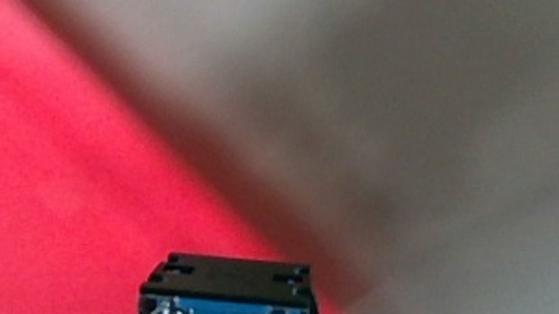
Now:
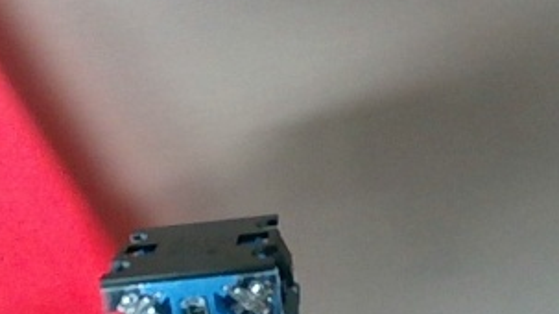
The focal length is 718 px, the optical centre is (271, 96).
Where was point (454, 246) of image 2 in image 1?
out of view
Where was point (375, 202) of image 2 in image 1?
out of view
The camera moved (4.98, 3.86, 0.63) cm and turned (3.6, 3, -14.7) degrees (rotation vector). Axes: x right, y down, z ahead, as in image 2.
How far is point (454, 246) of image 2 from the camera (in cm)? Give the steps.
Match in image 1: out of view, so can't triangulate
Depth by eye ≈ 27.7 cm
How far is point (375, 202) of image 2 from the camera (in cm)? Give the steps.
Match in image 1: out of view, so can't triangulate
Depth by eye ≈ 27.4 cm
